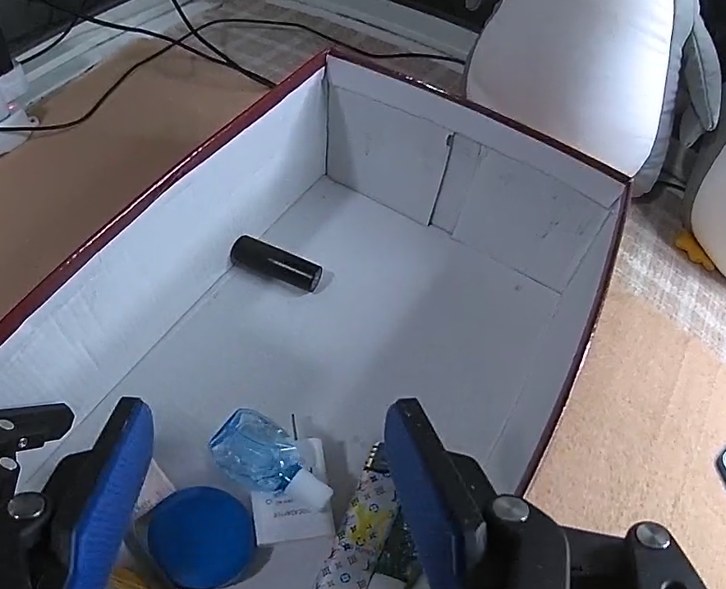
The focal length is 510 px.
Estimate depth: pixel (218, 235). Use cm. About 27.2 centimetres
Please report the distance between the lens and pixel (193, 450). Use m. About 0.237 metres
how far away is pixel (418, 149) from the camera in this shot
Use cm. About 29.9 centimetres
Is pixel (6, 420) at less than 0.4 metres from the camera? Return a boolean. True
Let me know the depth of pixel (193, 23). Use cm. About 49.3 centimetres
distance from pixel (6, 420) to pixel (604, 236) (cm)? About 29.1 centimetres
